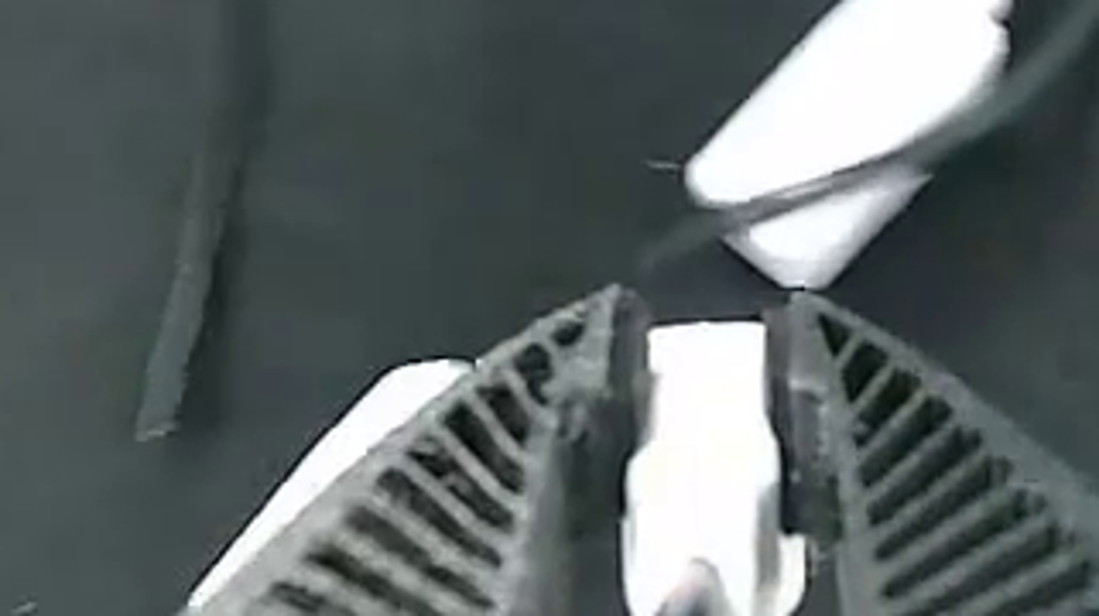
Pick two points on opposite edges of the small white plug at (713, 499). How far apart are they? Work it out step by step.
True size ≈ 1.2 cm
Edges: (628, 499), (778, 499)
Size in the image = 778 - 628 = 150 px
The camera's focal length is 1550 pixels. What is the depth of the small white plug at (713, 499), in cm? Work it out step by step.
Depth = focal length × true size / size in the image = 1550 × 1.2 / 150 = 12.4 cm
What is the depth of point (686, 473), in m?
0.12
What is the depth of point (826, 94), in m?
0.24
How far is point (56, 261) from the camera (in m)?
0.26
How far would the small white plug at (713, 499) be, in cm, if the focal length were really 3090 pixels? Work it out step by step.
Depth = focal length × true size / size in the image = 3090 × 1.2 / 150 = 24.7 cm
